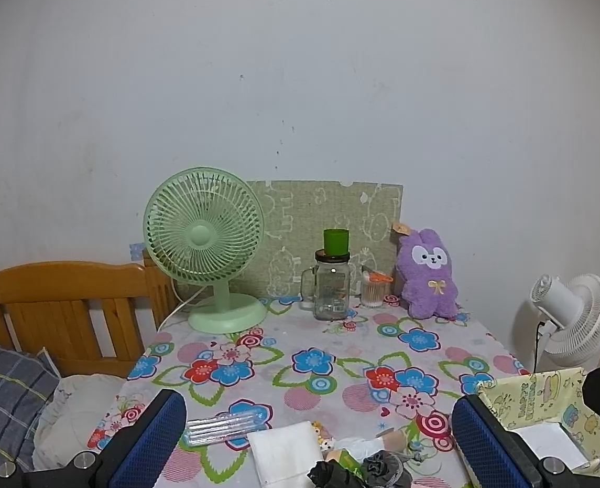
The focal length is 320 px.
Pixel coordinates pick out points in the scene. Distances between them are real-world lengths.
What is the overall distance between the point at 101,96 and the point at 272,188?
1.734 ft

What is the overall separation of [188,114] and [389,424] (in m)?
0.740

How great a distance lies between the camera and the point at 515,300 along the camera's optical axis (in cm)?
82.8

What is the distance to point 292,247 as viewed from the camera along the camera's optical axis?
0.775 meters

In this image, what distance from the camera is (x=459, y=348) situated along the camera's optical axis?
0.537 metres

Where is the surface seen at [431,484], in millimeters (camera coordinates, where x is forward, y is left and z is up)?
(255, -142, -254)

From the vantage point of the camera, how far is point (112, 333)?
768 millimetres

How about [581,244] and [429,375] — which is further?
[581,244]

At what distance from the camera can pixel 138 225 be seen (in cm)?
74.0

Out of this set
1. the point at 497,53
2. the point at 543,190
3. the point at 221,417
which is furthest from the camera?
the point at 543,190

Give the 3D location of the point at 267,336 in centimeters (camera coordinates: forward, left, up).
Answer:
(60.3, 6.4, -17.7)

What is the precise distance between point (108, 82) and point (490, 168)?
1014 mm

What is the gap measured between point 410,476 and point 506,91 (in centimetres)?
92.5

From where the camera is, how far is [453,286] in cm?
67.8

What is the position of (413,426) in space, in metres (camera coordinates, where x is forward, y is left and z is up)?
(0.352, -0.148, -0.234)

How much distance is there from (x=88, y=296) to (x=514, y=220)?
1201mm

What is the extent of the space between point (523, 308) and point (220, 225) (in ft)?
3.025

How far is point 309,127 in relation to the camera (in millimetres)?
712

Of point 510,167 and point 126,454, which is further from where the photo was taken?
point 510,167

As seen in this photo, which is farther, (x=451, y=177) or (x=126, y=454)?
(x=451, y=177)

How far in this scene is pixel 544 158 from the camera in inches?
28.78

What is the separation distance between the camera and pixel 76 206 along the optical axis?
0.714 meters

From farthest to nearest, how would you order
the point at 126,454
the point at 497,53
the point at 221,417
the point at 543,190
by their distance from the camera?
1. the point at 543,190
2. the point at 497,53
3. the point at 221,417
4. the point at 126,454
